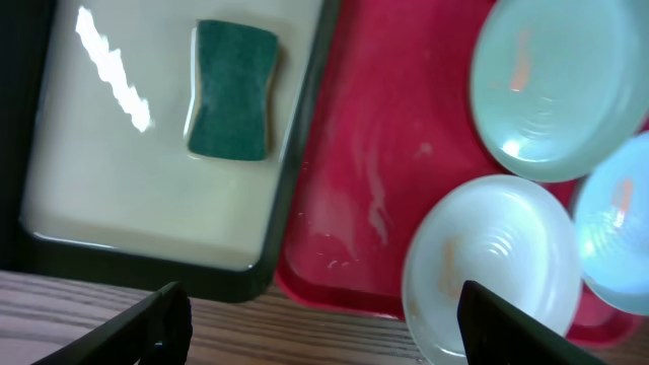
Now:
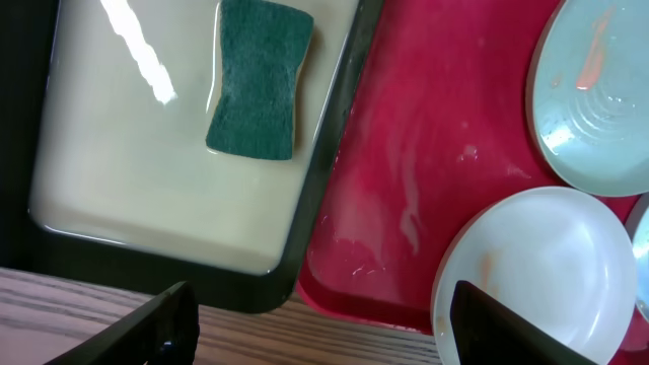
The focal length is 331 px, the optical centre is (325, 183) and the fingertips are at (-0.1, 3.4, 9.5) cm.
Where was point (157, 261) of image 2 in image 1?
[145, 261]
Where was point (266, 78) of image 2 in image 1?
[239, 89]
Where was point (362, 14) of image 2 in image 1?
[321, 32]
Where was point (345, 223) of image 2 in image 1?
[318, 219]
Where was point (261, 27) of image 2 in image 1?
[232, 46]
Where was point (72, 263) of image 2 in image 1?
[63, 265]
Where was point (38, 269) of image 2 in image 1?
[28, 270]
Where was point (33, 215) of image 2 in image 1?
[25, 223]
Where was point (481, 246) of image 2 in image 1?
[443, 233]
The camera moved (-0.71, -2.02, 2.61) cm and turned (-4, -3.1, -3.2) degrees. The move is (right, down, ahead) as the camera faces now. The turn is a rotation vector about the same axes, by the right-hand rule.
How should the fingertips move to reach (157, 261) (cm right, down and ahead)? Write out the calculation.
Same point in image 1: (145, 261)
Lens distortion: small
Corrected for the turn = (145, 261) rotated by (4, 3.1, 3.2) degrees = (166, 226)
Shift in y = 226 - 261 = -35 px
Pixels from centre = 226 - 183 = 43 px
Depth = (focal length × move down - pixels from centre × move ahead) / shift = (331 × (-2.02) - 43 × 2.61) / (-35) = (-668.62 - 112.23) / (-35) = -780.85 / (-35) = 22.3 cm
Right of the camera = (x - centre x) × depth / focal length = (157 - 325) × 22.3 / 331 = -11.3 cm
Down from the camera = (y - centre y) × depth / focal length = (261 - 183) × 22.3 / 331 = 5.3 cm
From the fingertips = (right, down, depth) - fingertips = (-11.3, 5.3, 22.3) - (-0.1, 3.4, 9.5) = (-11.2, 1.9, 12.8) cm
Would closing now pinch that exact spot? no
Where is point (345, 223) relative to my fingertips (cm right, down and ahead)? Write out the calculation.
Same point in image 1: (318, 219)
Lens distortion: small
Corrected for the turn = (318, 219) rotated by (4, 3.1, 3.2) degrees = (335, 196)
Shift in y = 196 - 223 = -27 px
Pixels from centre = 196 - 183 = 13 px
Depth = (focal length × move down - pixels from centre × move ahead) / shift = (331 × (-2.02) - 13 × 2.61) / (-27) = (-668.62 - 33.93) / (-27) = -702.55 / (-27) = 26.0 cm
Right of the camera = (x - centre x) × depth / focal length = (345 - 325) × 26.0 / 331 = 1.6 cm
Down from the camera = (y - centre y) × depth / focal length = (223 - 183) × 26.0 / 331 = 3.1 cm
From the fingertips = (right, down, depth) - fingertips = (1.6, 3.1, 26.0) - (-0.1, 3.4, 9.5) = (1.7, -0.3, 16.5) cm
Would closing now pinch that exact spot? no
